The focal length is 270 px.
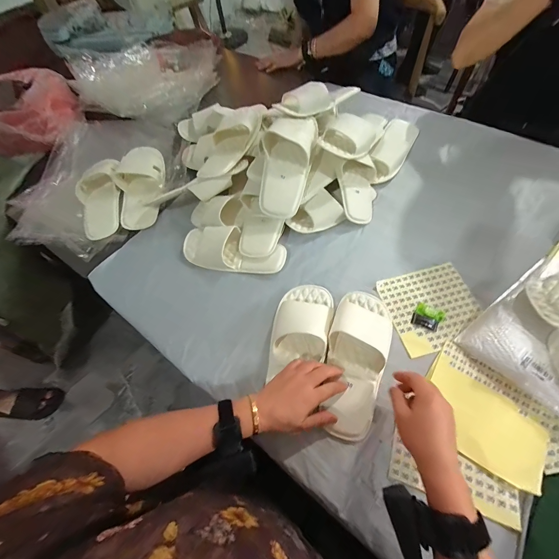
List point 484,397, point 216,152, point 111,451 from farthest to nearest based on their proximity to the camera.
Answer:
point 216,152 > point 484,397 > point 111,451

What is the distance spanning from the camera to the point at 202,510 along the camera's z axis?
29.2 centimetres

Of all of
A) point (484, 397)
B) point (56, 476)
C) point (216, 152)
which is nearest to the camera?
point (56, 476)

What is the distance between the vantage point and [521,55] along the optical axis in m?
0.752

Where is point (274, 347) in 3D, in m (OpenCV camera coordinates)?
(-0.009, 0.123, 0.491)

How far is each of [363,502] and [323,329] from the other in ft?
0.818

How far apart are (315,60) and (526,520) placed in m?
1.301

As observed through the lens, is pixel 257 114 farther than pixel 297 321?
Yes

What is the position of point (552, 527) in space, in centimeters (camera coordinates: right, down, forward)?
(36.6, 33.3, 36.2)

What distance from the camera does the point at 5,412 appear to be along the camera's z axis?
1.083 m

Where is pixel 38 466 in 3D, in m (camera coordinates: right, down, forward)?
(-0.255, 0.198, 0.286)

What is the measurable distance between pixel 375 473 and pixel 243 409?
0.711 ft

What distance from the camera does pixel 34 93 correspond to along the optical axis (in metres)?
0.774

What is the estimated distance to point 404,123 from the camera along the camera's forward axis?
77.5 centimetres

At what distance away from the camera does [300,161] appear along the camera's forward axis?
60.5 centimetres

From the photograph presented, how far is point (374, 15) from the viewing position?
83.7 centimetres

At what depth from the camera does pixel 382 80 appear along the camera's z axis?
1.116m

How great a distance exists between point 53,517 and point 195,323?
1.110 ft

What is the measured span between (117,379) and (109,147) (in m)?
0.916

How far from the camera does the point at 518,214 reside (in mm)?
604

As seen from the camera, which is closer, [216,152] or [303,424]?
[303,424]

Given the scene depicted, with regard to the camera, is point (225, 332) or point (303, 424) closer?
point (303, 424)

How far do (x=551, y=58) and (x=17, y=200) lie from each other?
1.448 metres
